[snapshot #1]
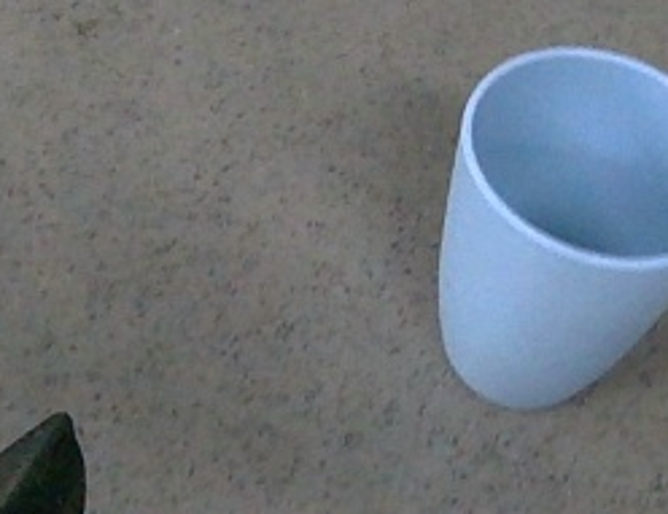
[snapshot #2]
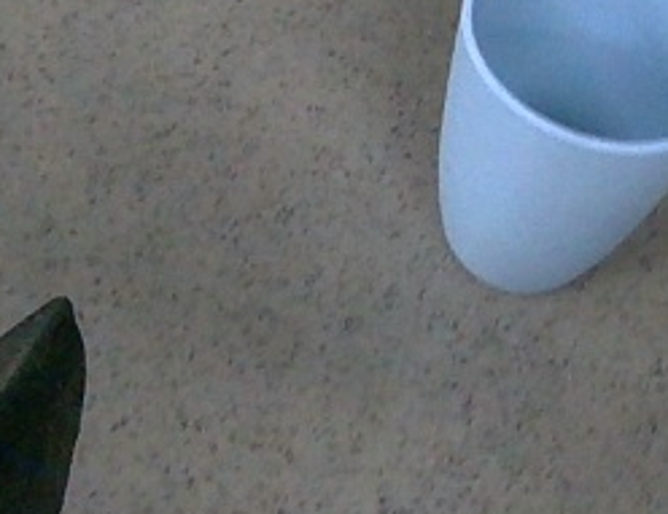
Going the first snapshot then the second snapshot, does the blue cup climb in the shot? Yes.
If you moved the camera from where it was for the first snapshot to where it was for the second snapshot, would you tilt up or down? Down.
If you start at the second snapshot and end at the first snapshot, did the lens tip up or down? Up.
